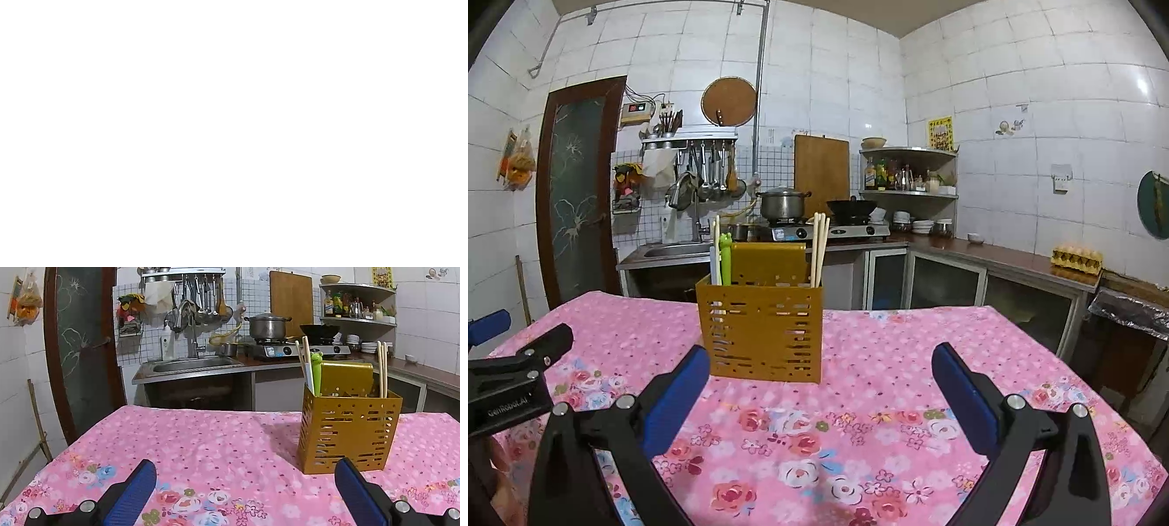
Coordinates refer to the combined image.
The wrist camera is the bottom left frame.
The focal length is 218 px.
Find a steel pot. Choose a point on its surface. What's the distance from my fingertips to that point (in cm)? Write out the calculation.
Where the fingertips would meet: pixel (243, 456), depth: about 13.1 cm
Steel pot: pixel (268, 326), depth: about 131.7 cm
Forward = object depth - fingertip depth = 131.7 - 13.1 = 118.6 cm
Right of the fingertips: about 15.6 cm
Down from the fingertips: about -50.5 cm
Distance = sqrt(forward^2 + right^2 + down^2) = sqrt(118.6^2 + 15.6^2 + (-50.5)^2) = 129.8 cm
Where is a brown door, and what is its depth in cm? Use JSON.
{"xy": [83, 327], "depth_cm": 120.9}
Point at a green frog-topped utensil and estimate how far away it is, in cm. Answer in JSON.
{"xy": [316, 373], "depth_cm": 33.1}
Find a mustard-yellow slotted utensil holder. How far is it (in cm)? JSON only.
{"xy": [348, 431], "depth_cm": 29.1}
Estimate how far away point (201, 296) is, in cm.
138.0
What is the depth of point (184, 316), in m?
1.282
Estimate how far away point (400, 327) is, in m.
1.523
